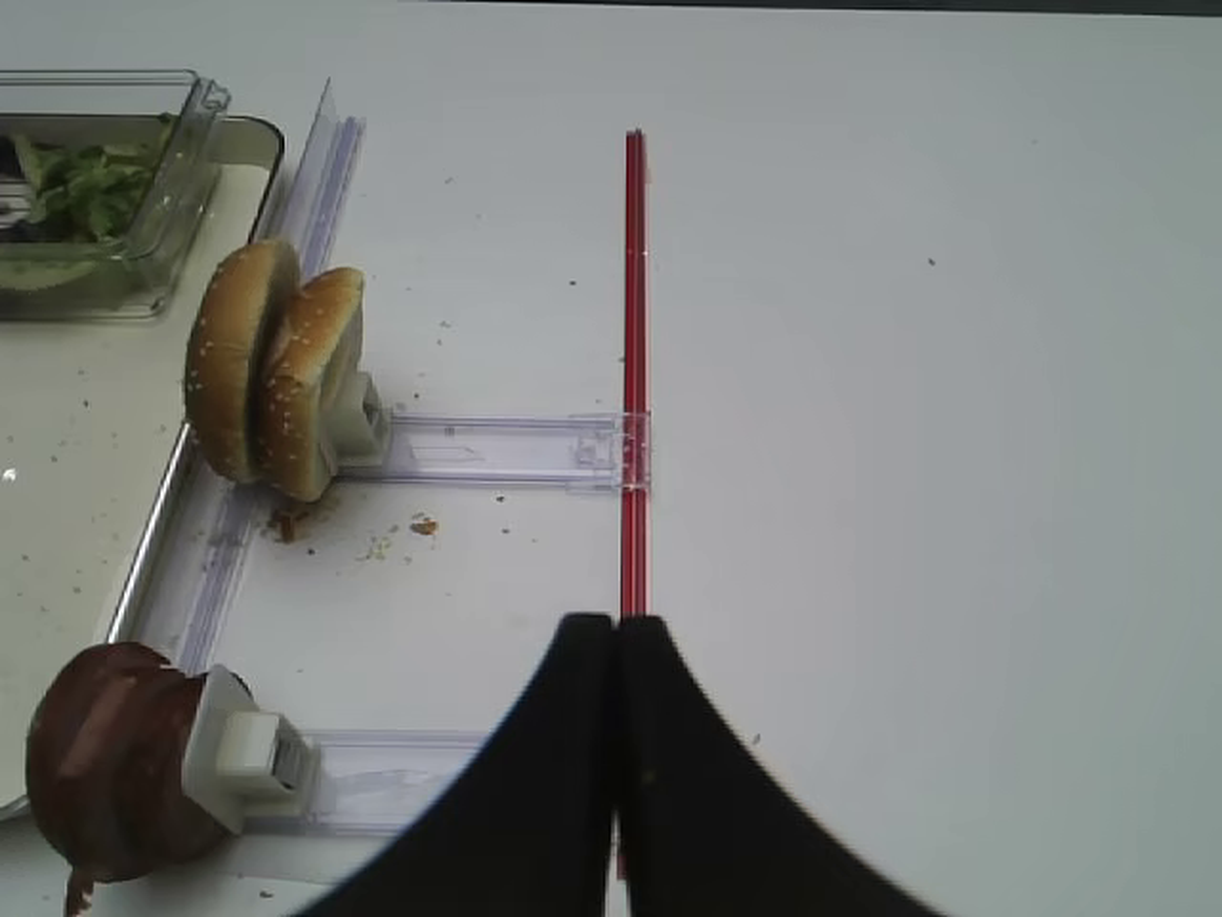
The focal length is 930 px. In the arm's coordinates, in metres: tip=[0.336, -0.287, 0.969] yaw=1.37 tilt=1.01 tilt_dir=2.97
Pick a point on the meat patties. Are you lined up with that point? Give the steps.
Meat patties: at (107, 784)
Spot straight below the gripper: below the image
Gap right in the image ≈ -0.138 m
Gap up in the image ≈ 0.027 m
Image right, in the arm's axes = (cos(yaw), sin(yaw)) = (cos(1.37), sin(1.37)) = (0.199, 0.980)
Image up, in the arm's axes = (-sin(yaw), cos(yaw)) = (-0.980, 0.199)
Move = gap right * image right + gap up * image up = -0.138 * (0.199, 0.980) + 0.027 * (-0.980, 0.199) = (-0.054, -0.130) m
Target = tip + move = (0.336, -0.287) + (-0.054, -0.130) = (0.282, -0.417) m
Length of the move = sqrt((-0.054)^2 + (-0.130)^2) = 0.141 m
Lined up (within 0.02 m)? 0.141 >= 0.02, so no
